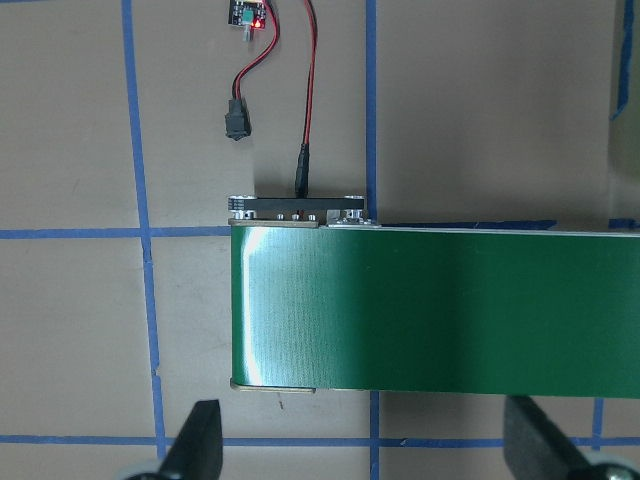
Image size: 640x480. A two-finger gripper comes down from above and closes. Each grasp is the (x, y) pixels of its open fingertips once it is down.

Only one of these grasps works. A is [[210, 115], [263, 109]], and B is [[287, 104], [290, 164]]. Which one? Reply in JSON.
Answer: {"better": "A", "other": "misses"}

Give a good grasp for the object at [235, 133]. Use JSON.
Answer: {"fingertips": [[217, 121], [258, 117]]}

